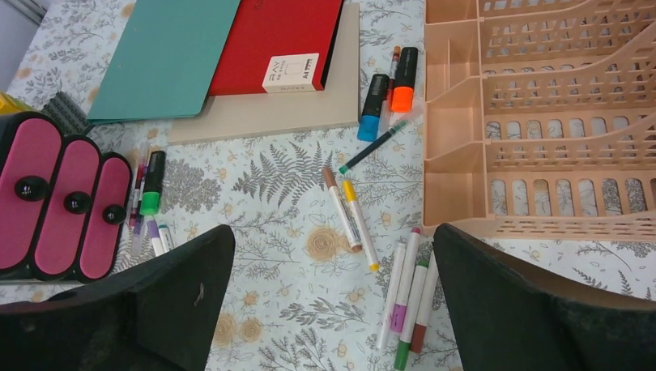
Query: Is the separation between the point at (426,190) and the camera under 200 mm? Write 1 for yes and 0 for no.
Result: 0
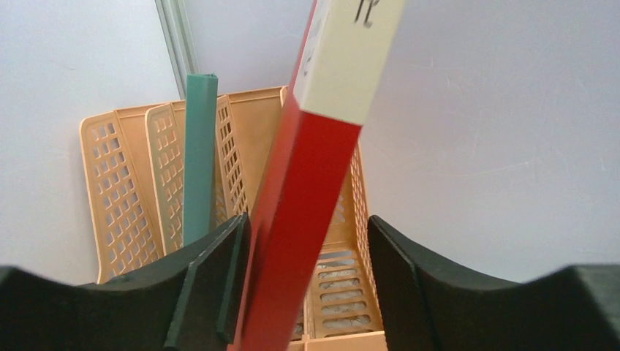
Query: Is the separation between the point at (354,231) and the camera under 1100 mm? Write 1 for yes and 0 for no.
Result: 1
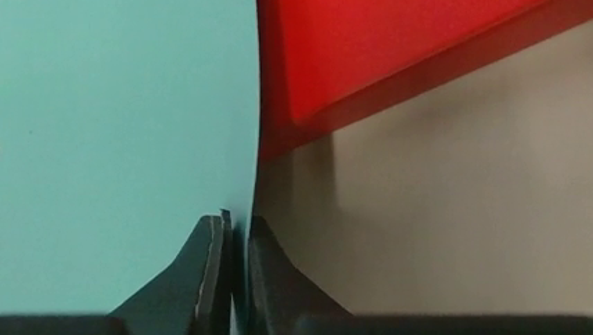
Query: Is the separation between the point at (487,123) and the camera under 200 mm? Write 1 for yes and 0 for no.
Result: 1
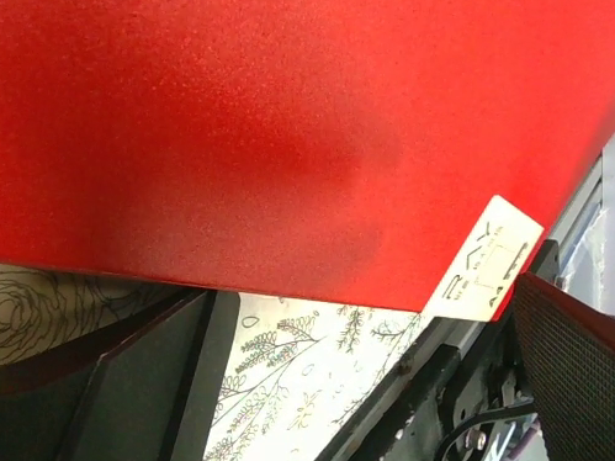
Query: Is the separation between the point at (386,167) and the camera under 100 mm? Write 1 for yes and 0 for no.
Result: 0
